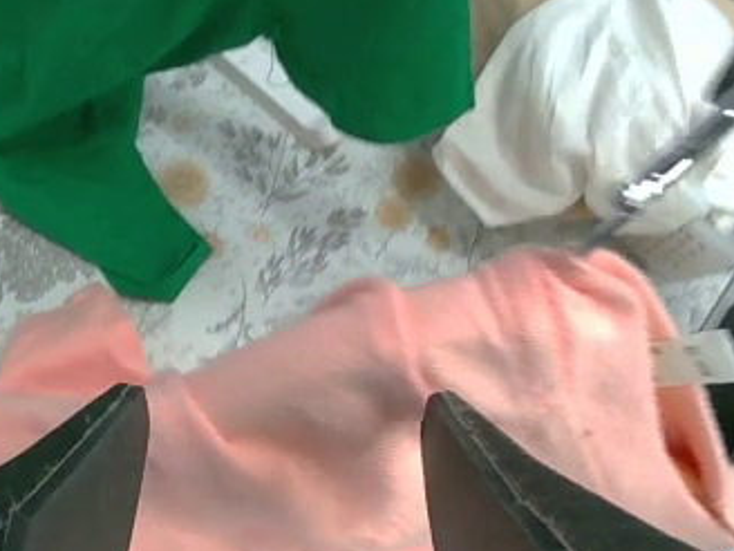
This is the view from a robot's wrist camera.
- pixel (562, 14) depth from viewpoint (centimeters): 57
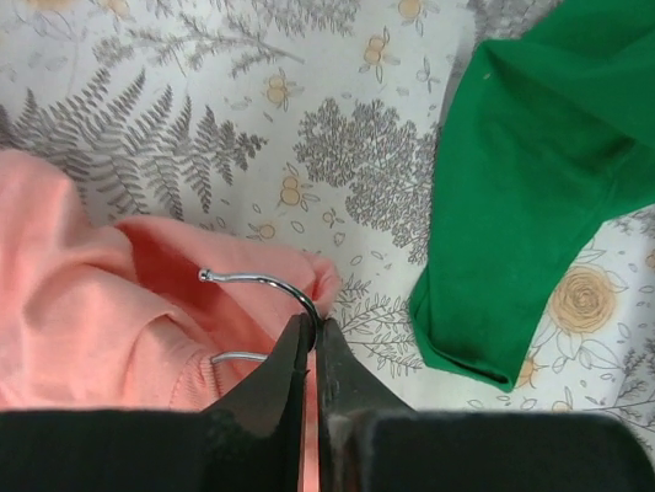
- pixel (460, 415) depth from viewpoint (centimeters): 3
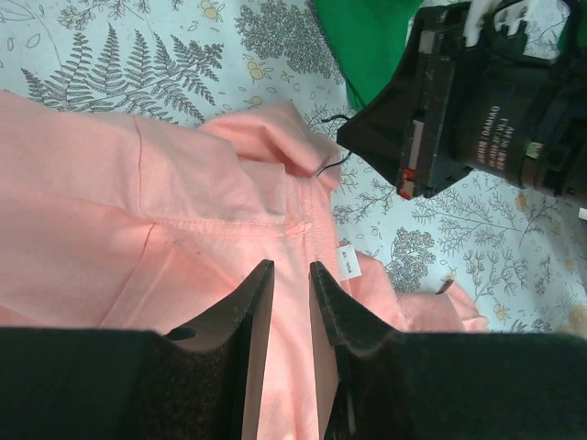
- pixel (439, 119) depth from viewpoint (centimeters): 18
